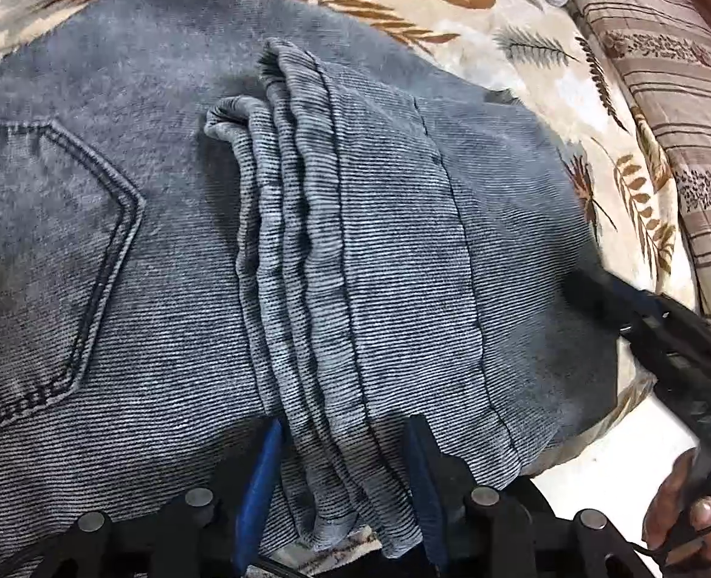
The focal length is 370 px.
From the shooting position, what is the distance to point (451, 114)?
5.83 inches

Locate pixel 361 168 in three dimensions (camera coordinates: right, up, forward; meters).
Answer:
(0.002, 0.038, 0.114)

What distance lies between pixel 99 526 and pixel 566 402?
175 millimetres

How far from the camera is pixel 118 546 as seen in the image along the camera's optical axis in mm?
55

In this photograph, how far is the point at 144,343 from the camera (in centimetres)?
9.3

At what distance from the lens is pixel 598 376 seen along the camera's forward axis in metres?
0.154

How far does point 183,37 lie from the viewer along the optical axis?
0.115 meters

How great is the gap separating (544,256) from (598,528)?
11.8cm

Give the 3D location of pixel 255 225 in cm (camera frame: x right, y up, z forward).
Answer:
(-2.9, 1.9, 10.7)

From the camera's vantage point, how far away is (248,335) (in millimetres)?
109

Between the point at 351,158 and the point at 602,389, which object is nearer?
the point at 351,158

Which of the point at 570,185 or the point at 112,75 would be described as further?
the point at 570,185

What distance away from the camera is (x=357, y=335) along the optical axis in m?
0.110

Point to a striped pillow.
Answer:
(694, 131)

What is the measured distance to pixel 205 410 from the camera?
98mm

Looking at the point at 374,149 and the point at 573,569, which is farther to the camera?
the point at 374,149

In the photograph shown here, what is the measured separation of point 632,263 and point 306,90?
0.974ft

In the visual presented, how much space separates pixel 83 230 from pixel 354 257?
3.31 inches
